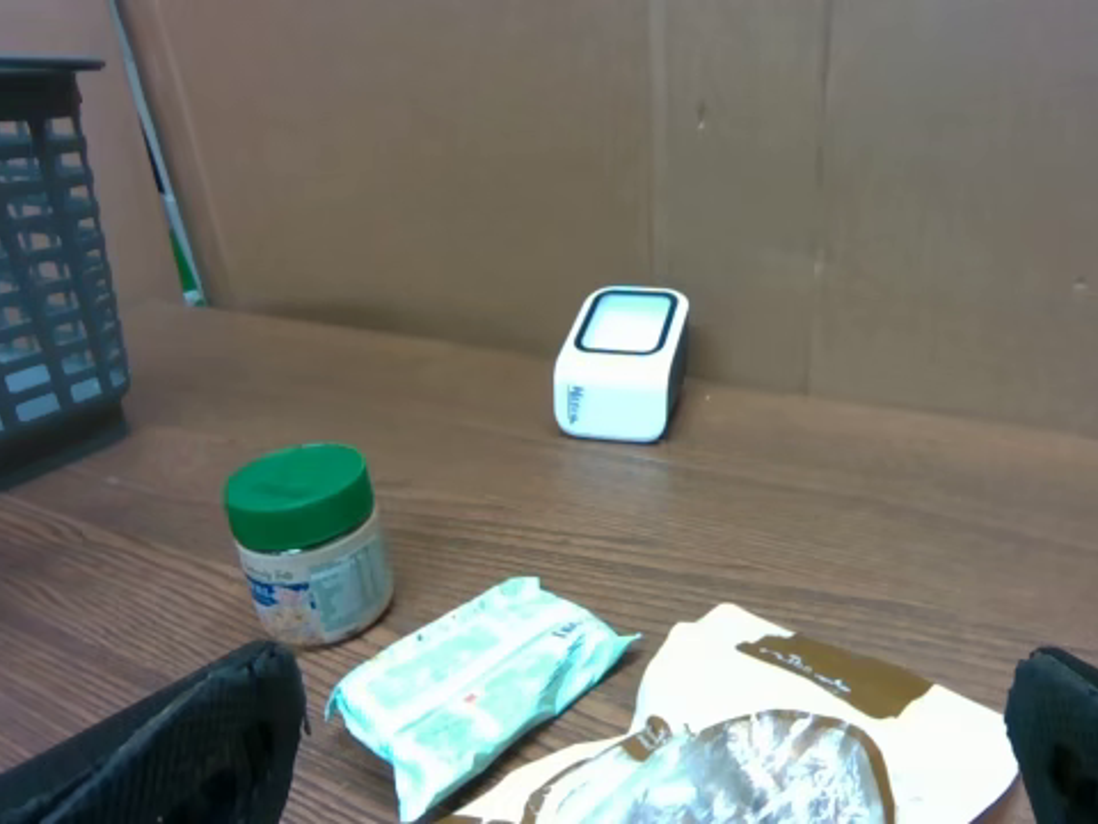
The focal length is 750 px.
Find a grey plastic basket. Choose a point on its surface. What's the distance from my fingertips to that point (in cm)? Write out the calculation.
Where the fingertips would meet: pixel (659, 682), depth ≈ 9.5 cm
Grey plastic basket: pixel (30, 344), depth ≈ 54.7 cm
Ahead = object depth - fingertip depth = 54.7 - 9.5 = 45.2 cm
Right of the fingertips ≈ -47.0 cm
Down from the fingertips ≈ -8.3 cm
Straight-line distance = √(ahead² + right² + down²) = √(45.2² + (-47.0)² + (-8.3)²) = 65.7 cm
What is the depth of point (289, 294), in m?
0.898
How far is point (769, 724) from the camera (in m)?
0.285
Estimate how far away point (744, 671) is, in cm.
32.0
